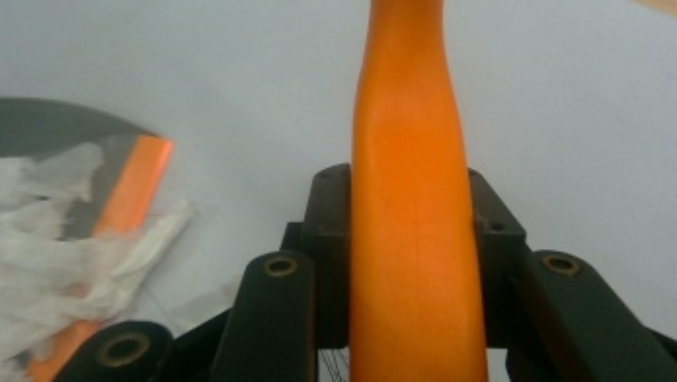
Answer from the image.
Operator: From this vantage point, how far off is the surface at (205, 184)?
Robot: 209 millimeters
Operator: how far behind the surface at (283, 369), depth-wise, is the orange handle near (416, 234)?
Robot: 26 millimeters
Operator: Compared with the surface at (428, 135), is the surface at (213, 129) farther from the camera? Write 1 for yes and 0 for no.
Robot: 1
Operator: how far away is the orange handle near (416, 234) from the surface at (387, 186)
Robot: 11 millimeters
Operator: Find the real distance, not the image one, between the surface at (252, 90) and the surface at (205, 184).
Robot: 62 millimeters
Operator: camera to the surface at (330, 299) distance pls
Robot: 80 millimeters
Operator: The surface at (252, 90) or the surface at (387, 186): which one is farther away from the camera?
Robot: the surface at (252, 90)
